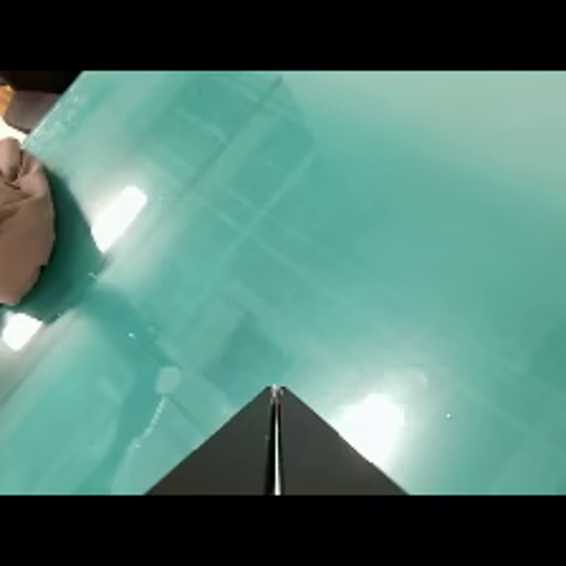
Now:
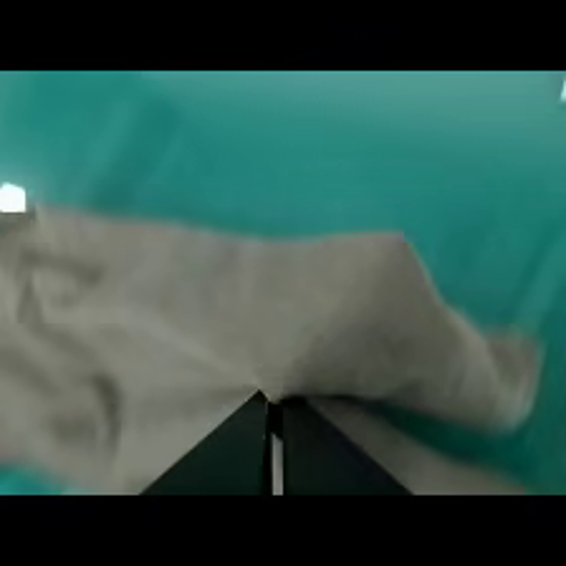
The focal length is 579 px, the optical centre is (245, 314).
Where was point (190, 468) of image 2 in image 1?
on the gripper
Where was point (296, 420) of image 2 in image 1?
on the gripper
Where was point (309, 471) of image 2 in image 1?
on the gripper
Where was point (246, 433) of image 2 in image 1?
on the gripper
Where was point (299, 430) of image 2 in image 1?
on the gripper
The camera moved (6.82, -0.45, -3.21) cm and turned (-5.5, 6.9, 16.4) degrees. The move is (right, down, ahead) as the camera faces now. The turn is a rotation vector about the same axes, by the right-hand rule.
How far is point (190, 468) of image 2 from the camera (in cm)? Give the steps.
Match in image 1: it moves with the camera, so can't triangulate
Depth ≈ 11.3 cm
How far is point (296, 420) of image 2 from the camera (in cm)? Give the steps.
Match in image 1: it moves with the camera, so can't triangulate
Depth ≈ 13.9 cm
